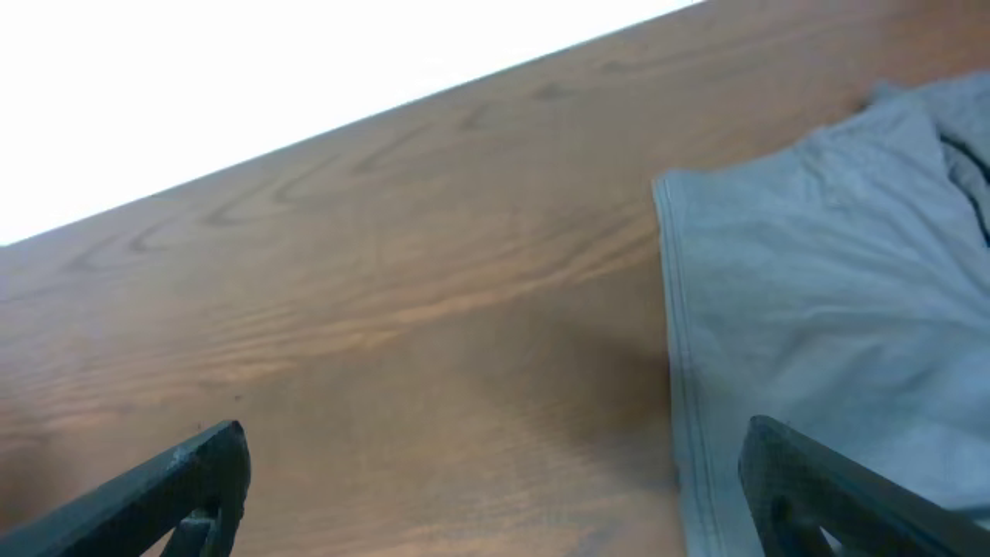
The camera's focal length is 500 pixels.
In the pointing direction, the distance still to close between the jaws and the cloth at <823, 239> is 26.0 cm.
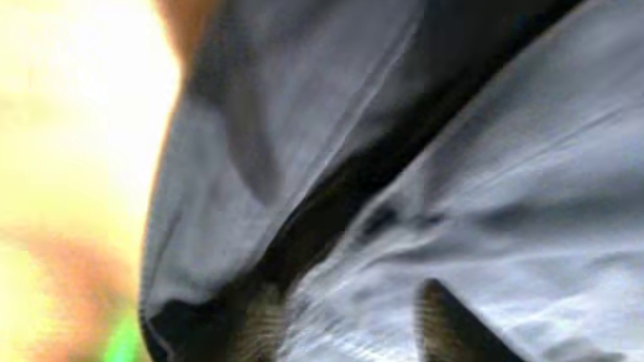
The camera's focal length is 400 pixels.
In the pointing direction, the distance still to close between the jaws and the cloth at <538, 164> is 5.1 cm.
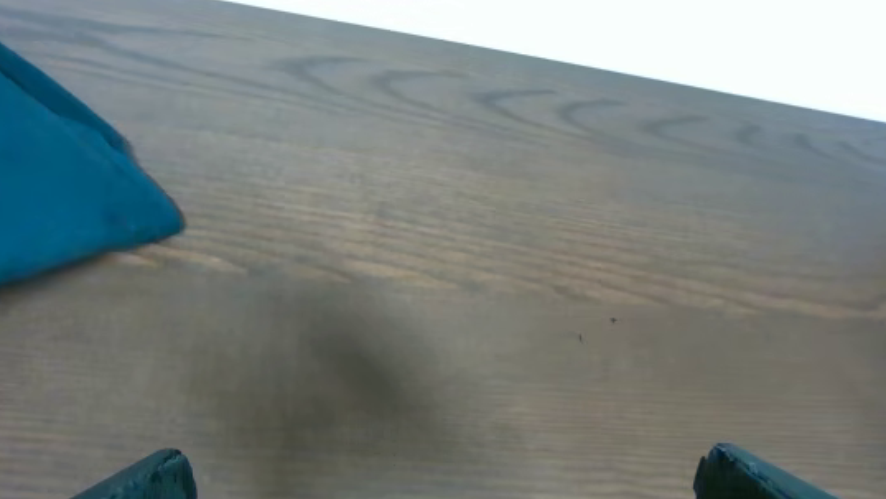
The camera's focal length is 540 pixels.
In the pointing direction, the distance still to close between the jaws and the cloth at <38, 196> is 23.8 cm.
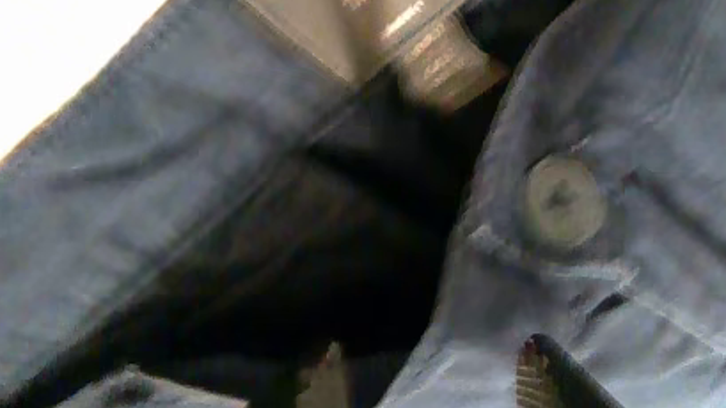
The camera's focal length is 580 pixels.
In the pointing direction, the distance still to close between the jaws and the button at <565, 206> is 5.2 cm.
